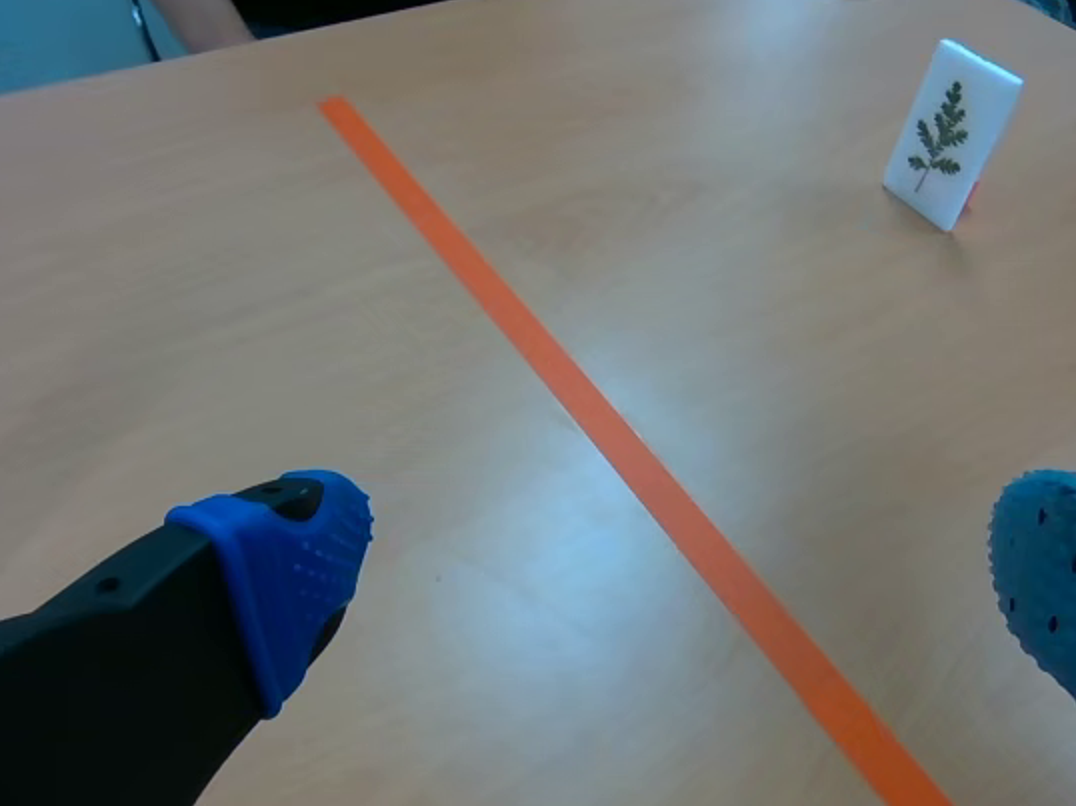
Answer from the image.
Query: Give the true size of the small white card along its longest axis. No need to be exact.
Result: Measured along its longest side, the small white card is about 3 inches.
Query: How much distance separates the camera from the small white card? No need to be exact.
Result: Looking through the camera, the small white card is about 17 inches away.
